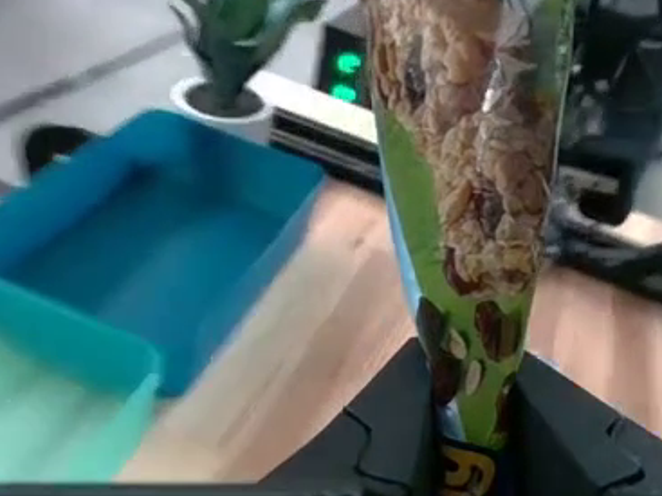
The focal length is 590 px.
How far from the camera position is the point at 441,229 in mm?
86

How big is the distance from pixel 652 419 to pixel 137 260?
1.546ft

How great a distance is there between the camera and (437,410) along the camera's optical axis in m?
0.085

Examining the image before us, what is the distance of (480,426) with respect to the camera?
83mm

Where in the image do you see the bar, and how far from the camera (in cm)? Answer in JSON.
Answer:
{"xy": [478, 157], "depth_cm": 8.2}

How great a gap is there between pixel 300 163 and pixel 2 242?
0.248 m

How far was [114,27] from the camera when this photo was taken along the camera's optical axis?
9.384 ft

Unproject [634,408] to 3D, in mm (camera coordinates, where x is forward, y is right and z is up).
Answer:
(482, 270, -143)

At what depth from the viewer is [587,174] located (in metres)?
0.415

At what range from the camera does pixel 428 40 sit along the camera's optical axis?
88 millimetres

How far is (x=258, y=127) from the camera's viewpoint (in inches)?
24.24

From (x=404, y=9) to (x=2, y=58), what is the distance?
2749 mm

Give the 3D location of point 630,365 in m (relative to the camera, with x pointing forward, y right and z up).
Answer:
(0.524, 0.289, -0.113)

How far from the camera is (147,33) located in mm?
2880

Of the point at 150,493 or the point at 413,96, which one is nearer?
the point at 150,493

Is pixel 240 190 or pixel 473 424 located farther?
pixel 240 190

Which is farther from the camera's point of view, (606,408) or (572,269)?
(572,269)

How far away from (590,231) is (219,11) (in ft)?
1.505
